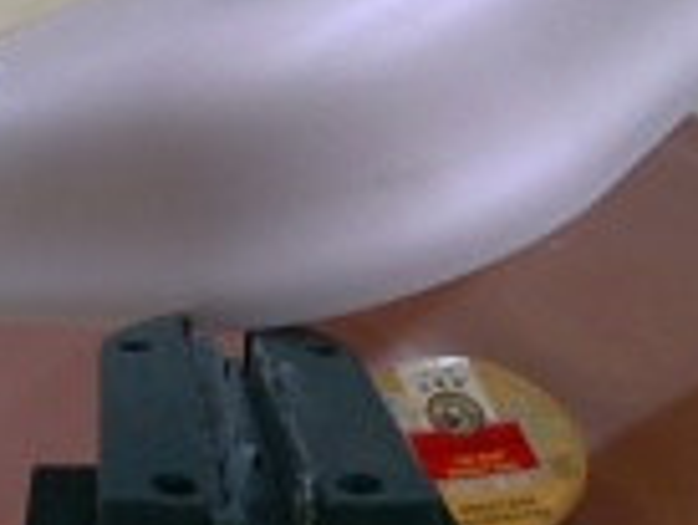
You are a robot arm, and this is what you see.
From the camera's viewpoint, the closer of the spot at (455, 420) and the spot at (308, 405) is the spot at (308, 405).
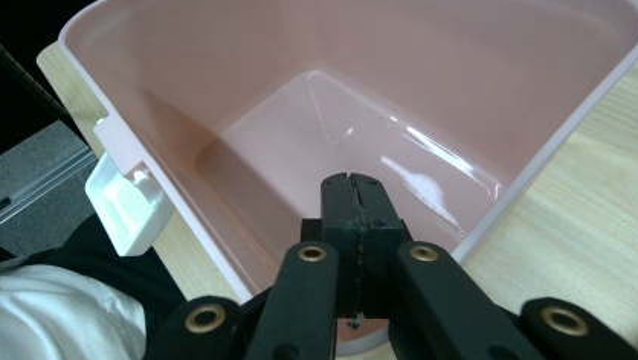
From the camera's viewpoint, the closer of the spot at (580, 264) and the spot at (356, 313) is the spot at (356, 313).
